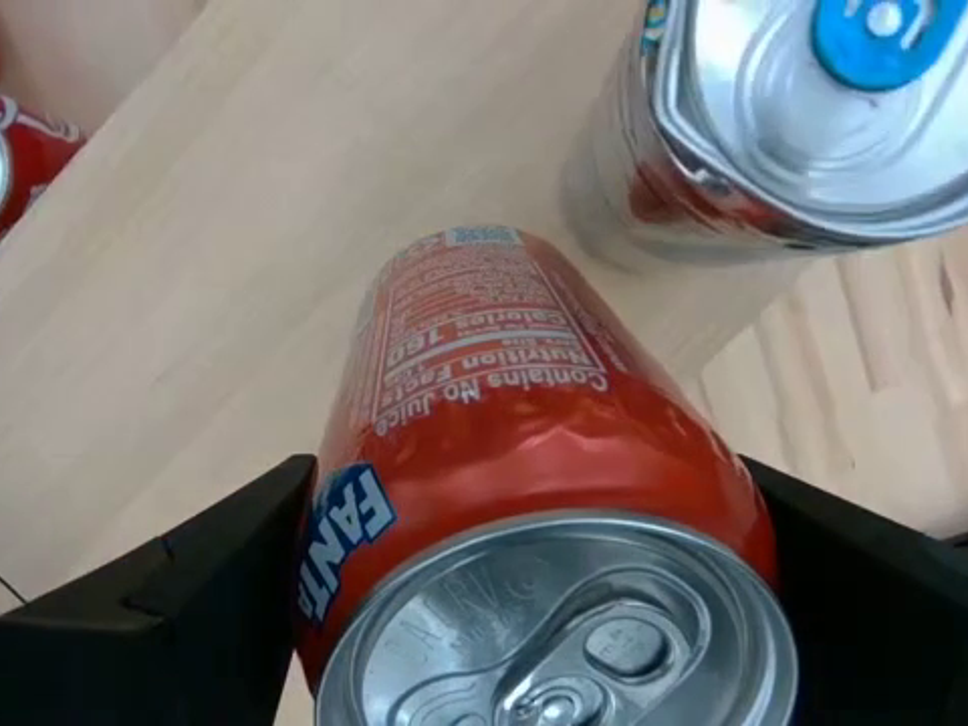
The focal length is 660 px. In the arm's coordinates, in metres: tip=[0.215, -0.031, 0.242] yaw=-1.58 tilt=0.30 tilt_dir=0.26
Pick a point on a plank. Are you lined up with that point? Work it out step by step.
Plank: pixel (228, 222)
Spot straight below the gripper: (527, 478)
Error right in the picture ≈ -0.098 m
Error up in the picture ≈ 0.059 m
Picture right, in the arm's axes = (cos(yaw), sin(yaw)) = (cos(-1.58), sin(-1.58)) = (-0.009, -1.000)
Picture up, in the arm's axes = (-sin(yaw), cos(yaw)) = (1.000, -0.009)
Move = error right × picture right + error up × picture up = -0.098 × (-0.009, -1.000) + 0.059 × (1.000, -0.009) = (0.060, 0.097) m
New position = tip + move = (0.215, -0.031) + (0.060, 0.097) = (0.275, 0.066) m
Length of the move = √(0.060² + 0.097²) = 0.114 m
Lined up (within 0.02 m)? 0.114 ≥ 0.02, so no
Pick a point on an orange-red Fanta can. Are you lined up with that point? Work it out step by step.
Orange-red Fanta can: pixel (511, 422)
Spot straight below the gripper: (527, 478)
Error right in the picture ≈ -0.002 m
Error up in the picture ≈ 0.015 m
Picture right, in the arm's axes = (cos(yaw), sin(yaw)) = (cos(-1.58), sin(-1.58)) = (-0.009, -1.000)
Picture up, in the arm's axes = (-sin(yaw), cos(yaw)) = (1.000, -0.009)
Move = error right × picture right + error up × picture up = -0.002 × (-0.009, -1.000) + 0.015 × (1.000, -0.009) = (0.015, 0.002) m
New position = tip + move = (0.215, -0.031) + (0.015, 0.002) = (0.230, -0.029) m
Length of the move = √(0.015² + 0.002²) = 0.015 m
Lined up (within 0.02 m)? 0.015 < 0.02, so yes
